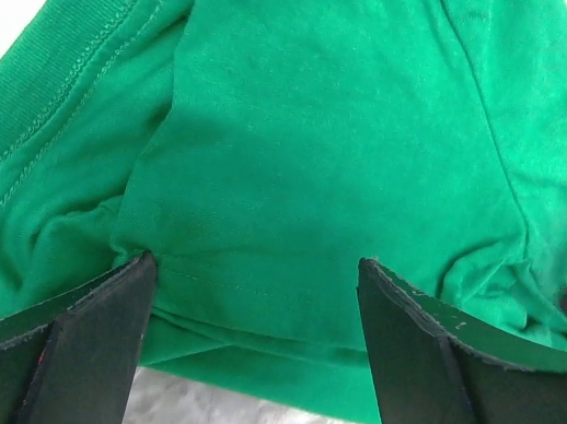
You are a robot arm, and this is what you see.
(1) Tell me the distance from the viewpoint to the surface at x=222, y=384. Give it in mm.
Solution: 173 mm.
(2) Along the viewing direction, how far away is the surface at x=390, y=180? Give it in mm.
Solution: 181 mm.
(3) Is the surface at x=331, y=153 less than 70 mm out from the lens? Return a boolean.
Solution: False
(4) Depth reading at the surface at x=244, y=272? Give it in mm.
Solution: 164 mm.
